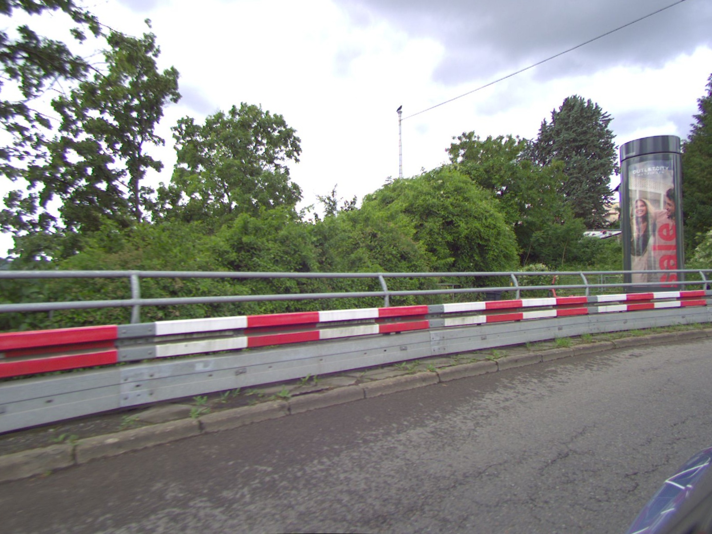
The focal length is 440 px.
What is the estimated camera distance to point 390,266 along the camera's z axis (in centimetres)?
1110

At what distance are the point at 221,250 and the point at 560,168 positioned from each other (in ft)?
125

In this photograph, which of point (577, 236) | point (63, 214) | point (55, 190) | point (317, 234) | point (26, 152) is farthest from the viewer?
point (577, 236)

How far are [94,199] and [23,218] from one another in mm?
1974

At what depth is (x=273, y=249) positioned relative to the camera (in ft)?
27.7

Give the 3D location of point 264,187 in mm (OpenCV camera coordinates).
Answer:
(-4291, -3610, 20463)

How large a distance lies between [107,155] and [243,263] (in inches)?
318

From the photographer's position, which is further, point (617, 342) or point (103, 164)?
point (103, 164)

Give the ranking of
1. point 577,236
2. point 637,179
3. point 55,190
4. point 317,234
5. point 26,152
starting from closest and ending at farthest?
point 26,152
point 317,234
point 55,190
point 637,179
point 577,236

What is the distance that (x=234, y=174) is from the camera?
61.6 feet

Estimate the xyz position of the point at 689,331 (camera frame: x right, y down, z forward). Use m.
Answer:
(6.48, 1.20, 9.12)

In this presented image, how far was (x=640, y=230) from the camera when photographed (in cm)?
1317

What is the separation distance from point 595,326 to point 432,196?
7903mm

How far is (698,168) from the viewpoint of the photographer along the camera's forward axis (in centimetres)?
2402

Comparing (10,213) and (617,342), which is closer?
(617,342)

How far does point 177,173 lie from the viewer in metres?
20.2

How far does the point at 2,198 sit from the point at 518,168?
109 ft

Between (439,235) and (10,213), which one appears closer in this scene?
(10,213)

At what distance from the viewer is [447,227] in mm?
15601

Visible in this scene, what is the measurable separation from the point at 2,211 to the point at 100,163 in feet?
9.57

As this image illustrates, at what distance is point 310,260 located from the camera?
27.3 feet

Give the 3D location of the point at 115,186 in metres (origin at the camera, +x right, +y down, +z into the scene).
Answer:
(-6.73, -2.17, 11.86)

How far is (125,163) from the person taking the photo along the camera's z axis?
1293cm
